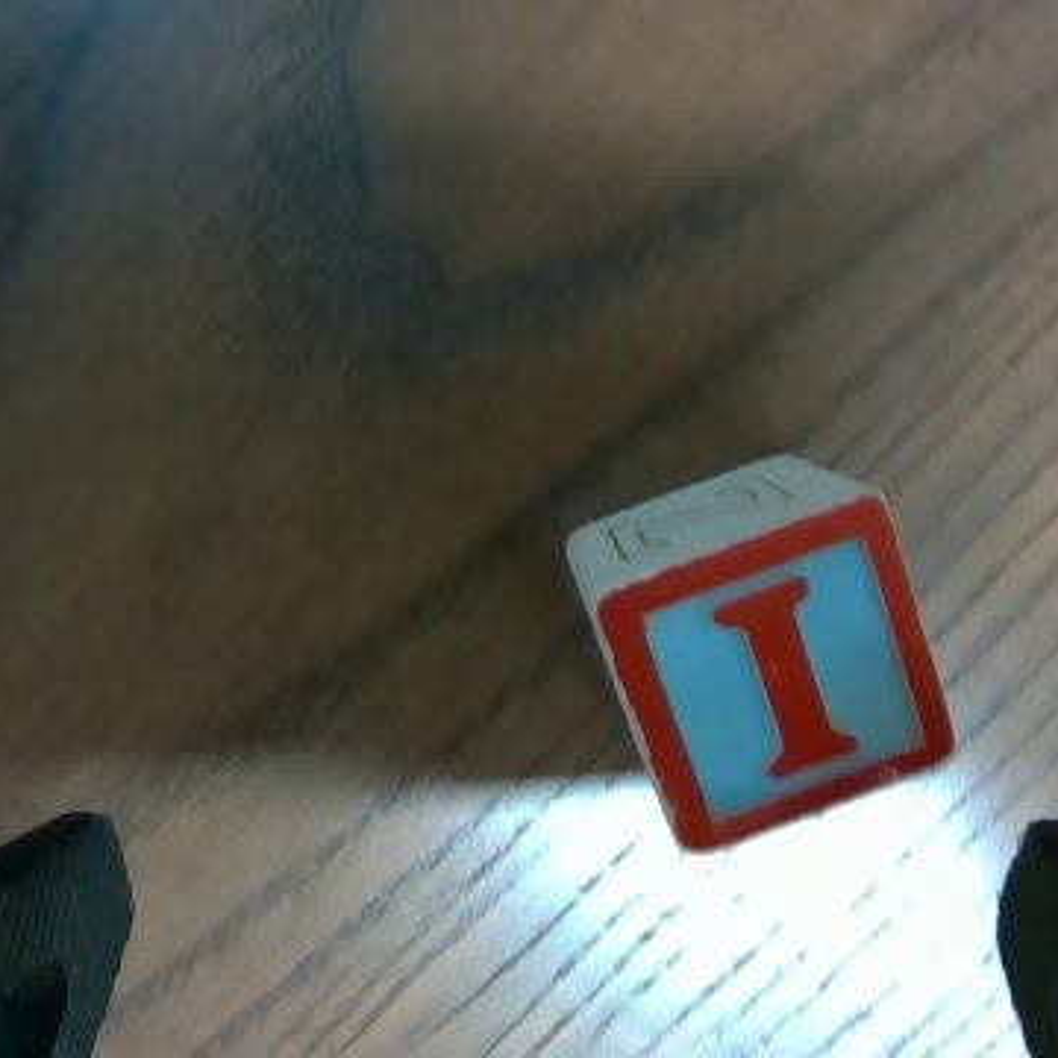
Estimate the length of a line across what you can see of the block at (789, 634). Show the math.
Physical size ≈ 2.9 cm
Endpoints: (621, 697), (913, 588)
Apparent size = √((913 − 621)² + (697 − 588)²) = 312 px
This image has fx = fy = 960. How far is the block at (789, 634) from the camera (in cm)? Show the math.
Distance = focal length × physical size ÷ apparent size = 960 × 2.9 ÷ 312 = 8.9 cm
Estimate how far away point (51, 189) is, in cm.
10.6
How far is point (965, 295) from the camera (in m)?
0.12
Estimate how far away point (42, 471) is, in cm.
11.1
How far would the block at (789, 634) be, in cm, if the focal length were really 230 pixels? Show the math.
Distance = focal length × physical size ÷ apparent size = 230 × 2.9 ÷ 312 = 2.1 cm
